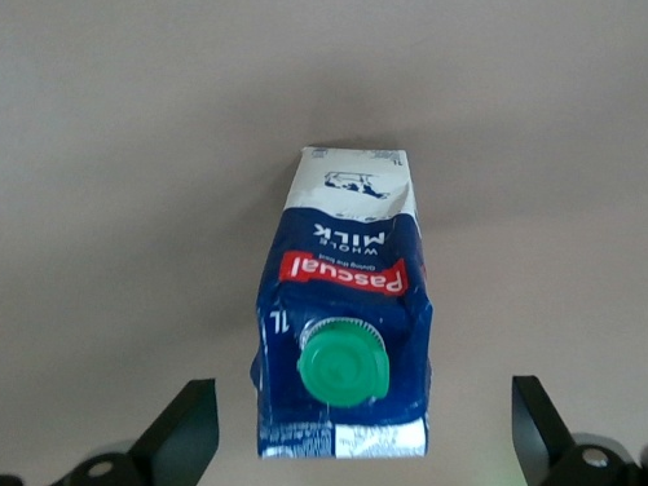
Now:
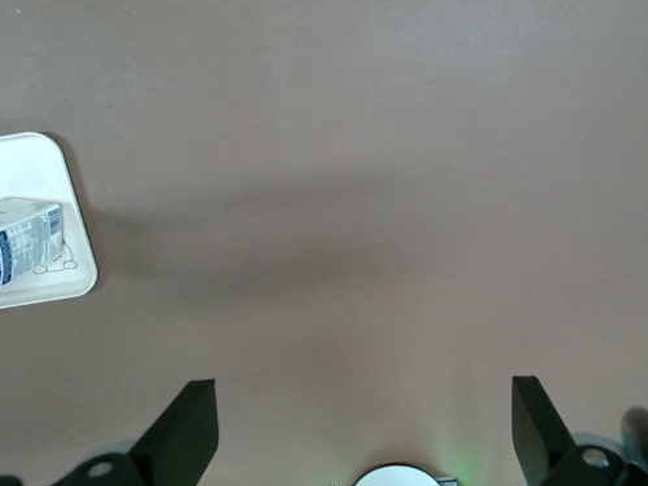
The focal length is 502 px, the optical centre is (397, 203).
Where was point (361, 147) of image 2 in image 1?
[242, 144]
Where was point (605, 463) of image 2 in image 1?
on the gripper
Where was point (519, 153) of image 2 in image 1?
[514, 78]
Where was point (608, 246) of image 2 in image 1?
out of view
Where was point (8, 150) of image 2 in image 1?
out of view
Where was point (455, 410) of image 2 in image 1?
[506, 463]
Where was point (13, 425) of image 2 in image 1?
out of view
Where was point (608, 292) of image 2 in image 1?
out of view
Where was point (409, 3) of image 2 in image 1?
out of view
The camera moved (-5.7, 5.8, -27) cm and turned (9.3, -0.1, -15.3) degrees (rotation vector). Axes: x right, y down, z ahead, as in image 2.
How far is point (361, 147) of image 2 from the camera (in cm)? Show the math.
In image 1: (242, 144)
Lens distortion: small
With the camera's turn undone = (242, 144) rotated by (-9.3, 0.1, 15.3) degrees = (255, 187)
Disparity in x = 255 - 361 = -106 px
Pixels from centre = 255 - 397 = -142 px
Depth = (focal length × move right - pixels from centre × move ahead) / disparity = (502 × (-5.7) - (-142) × (-27)) / (-106) = (-2861.4 - 3834) / (-106) = -6695.4 / (-106) = 63.2 cm
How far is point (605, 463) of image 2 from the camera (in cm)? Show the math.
In image 1: it moves with the camera, so can't triangulate
Depth ≈ 10.2 cm
